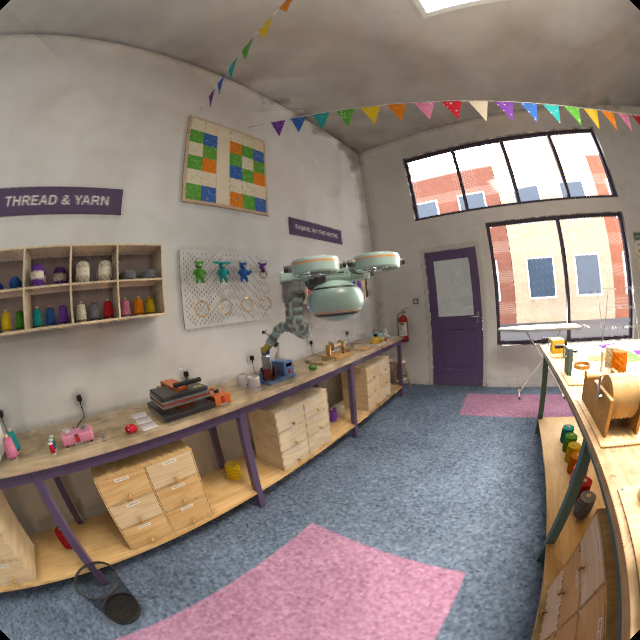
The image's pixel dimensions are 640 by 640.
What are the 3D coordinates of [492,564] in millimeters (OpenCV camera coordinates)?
(880, 1247, 749)

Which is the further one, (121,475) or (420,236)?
(420,236)

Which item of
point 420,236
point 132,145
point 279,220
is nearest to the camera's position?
point 132,145

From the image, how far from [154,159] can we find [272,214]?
129.2 cm

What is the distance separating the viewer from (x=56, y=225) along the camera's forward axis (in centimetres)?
103.0

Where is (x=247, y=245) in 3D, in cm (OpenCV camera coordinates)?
(-65.2, -67.0, 229.4)

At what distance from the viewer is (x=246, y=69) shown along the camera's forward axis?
74.74 inches

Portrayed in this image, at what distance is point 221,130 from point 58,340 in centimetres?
222.3

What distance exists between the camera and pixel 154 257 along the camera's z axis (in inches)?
60.96

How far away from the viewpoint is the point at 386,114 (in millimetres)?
2939

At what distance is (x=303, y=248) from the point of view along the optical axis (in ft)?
9.48

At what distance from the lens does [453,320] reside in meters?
3.54

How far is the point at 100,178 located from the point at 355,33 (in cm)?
259.5

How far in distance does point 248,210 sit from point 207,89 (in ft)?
4.79

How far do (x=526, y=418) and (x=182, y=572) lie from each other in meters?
3.22

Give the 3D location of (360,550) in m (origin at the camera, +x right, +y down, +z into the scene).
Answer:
(0.227, 1.294, 1.105)

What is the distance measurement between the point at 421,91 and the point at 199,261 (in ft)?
10.98

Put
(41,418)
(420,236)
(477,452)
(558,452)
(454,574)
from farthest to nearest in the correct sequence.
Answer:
(420,236) > (477,452) > (558,452) > (41,418) > (454,574)

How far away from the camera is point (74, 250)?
1064 millimetres

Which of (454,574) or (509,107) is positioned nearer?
(454,574)

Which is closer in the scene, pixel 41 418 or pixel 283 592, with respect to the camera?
pixel 283 592

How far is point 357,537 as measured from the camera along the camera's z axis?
1.22 metres

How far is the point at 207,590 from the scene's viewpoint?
785 millimetres
